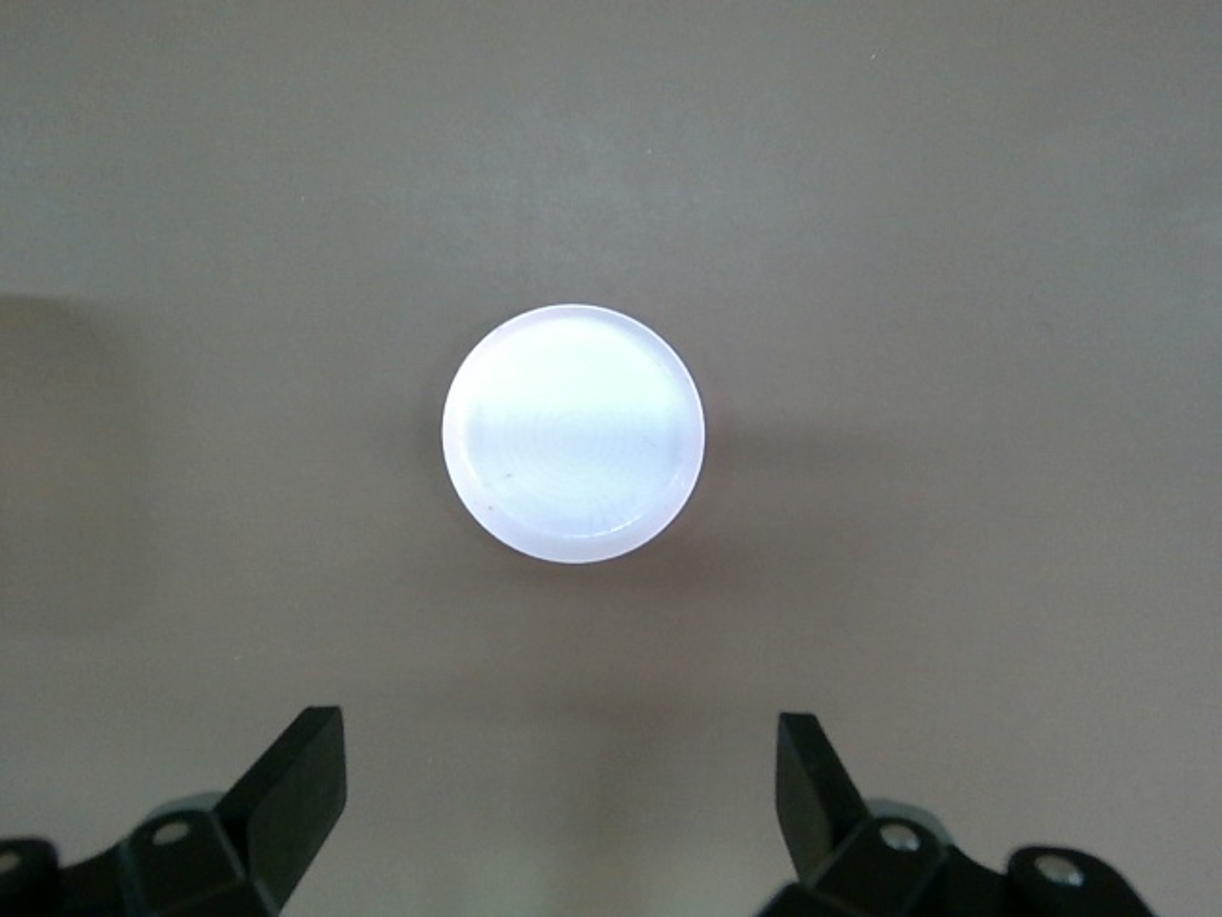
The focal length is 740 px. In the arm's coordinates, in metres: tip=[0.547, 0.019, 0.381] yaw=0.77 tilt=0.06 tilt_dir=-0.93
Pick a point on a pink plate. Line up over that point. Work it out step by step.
Pink plate: at (571, 432)
Where the gripper would land: (599, 450)
Error right in the image ≈ -0.020 m
Error up in the image ≈ 0.012 m
Image right, in the arm's axes = (cos(yaw), sin(yaw)) = (cos(0.77), sin(0.77)) = (0.718, 0.696)
Image up, in the arm's axes = (-sin(yaw), cos(yaw)) = (-0.696, 0.718)
Move = error right × image right + error up × image up = -0.020 × (0.718, 0.696) + 0.012 × (-0.696, 0.718) = (-0.023, -0.005) m
Target = tip + move = (0.547, 0.019) + (-0.023, -0.005) = (0.524, 0.014) m
Distance to move = √((-0.023)² + (-0.005)²) = 0.024 m
Lined up to begin with (within 0.02 m)? 0.024 ≥ 0.02, so no
